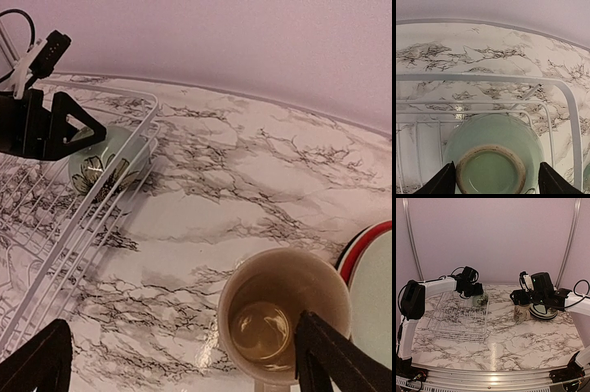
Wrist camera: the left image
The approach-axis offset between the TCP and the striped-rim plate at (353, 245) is fifteen centimetres.
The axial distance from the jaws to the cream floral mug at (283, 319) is twelve centimetres.
